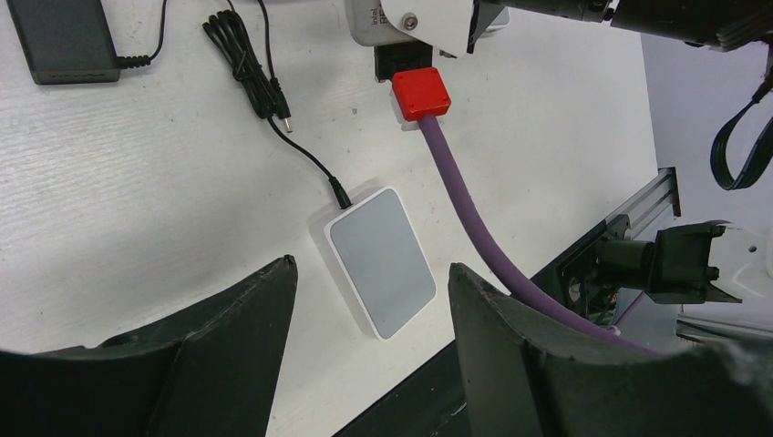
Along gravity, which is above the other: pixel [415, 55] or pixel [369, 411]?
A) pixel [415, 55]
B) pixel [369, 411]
A)
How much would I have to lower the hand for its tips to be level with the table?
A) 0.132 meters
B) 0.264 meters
A)
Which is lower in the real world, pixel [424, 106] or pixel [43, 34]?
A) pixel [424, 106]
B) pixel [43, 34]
B)
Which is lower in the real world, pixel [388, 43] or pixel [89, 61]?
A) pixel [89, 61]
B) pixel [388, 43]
A)
